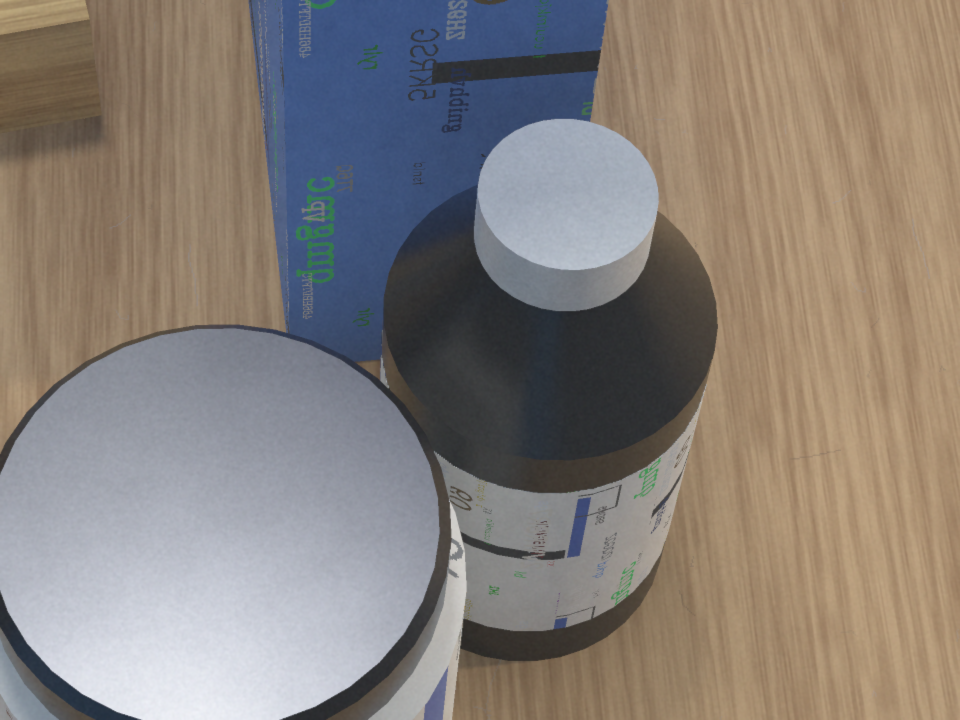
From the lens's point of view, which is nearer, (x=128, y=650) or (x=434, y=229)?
(x=128, y=650)

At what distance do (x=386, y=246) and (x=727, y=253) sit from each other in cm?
9.3

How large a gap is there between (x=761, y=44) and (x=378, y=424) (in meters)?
0.221

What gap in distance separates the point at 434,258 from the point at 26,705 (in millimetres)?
106

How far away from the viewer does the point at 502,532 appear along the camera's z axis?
472 mm

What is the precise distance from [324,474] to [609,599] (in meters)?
0.113

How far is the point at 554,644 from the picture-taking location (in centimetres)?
51.6

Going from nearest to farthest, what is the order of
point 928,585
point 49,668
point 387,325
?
point 49,668 → point 387,325 → point 928,585

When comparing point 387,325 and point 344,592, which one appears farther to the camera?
point 387,325

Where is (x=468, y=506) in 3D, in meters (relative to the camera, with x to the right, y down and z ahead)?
(-0.002, 0.026, 0.469)

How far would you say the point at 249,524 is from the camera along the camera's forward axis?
405mm

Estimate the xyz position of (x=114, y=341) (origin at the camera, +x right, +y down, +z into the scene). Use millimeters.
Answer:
(-78, -4, 554)

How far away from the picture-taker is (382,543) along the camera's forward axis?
404 mm

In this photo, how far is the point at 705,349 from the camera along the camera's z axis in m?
0.457

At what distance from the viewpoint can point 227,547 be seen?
40.3 cm

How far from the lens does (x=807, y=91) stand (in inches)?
23.48

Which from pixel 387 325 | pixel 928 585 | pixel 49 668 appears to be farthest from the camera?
pixel 928 585

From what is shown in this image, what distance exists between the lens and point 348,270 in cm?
52.1

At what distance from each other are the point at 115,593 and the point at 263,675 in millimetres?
27

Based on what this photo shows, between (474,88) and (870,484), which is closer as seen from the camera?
(474,88)

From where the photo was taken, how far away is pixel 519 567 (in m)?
0.484

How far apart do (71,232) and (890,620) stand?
0.195m

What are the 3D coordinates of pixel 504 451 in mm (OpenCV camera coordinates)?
(4, 16, 447)
